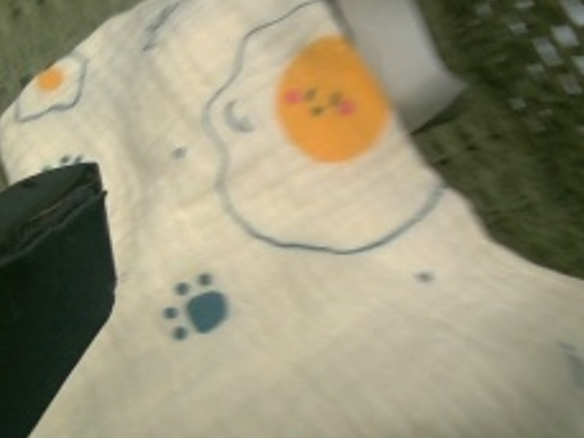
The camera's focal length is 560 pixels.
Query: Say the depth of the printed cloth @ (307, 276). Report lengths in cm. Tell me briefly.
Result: The depth of the printed cloth @ (307, 276) is 16.0 centimeters.
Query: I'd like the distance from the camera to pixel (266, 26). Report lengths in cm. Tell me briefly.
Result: From the viewpoint of this photo, pixel (266, 26) is 16.3 centimeters away.
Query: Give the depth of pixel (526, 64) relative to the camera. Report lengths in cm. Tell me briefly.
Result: In this image, the depth of pixel (526, 64) is roughly 16.3 centimeters.
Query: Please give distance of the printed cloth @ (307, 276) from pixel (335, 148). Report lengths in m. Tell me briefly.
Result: The straight-line distance between the printed cloth @ (307, 276) and pixel (335, 148) is 0.037 meters.
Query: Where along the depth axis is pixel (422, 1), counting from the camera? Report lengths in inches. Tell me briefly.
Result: In this image, the depth of pixel (422, 1) is roughly 7.9 inches.
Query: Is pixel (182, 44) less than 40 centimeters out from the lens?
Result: yes
